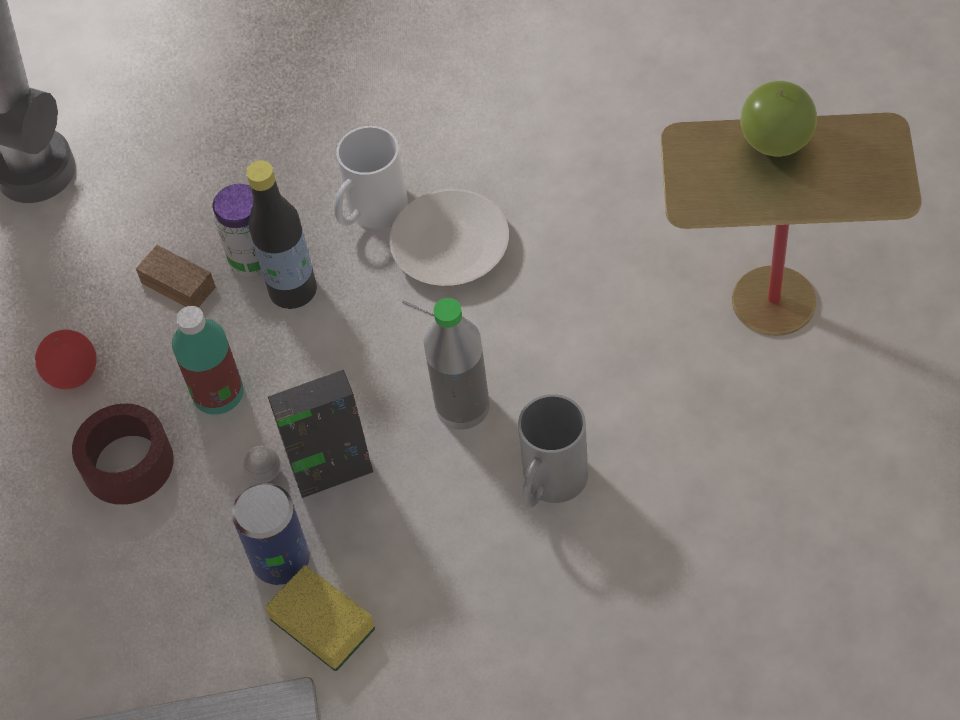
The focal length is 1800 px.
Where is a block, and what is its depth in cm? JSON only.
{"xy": [175, 277], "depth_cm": 219.5}
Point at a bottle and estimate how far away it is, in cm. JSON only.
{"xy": [206, 362], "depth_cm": 202.9}
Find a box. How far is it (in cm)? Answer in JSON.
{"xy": [321, 433], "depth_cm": 195.8}
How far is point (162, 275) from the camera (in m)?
2.198
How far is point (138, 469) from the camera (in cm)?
203.3
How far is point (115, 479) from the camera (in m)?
2.028
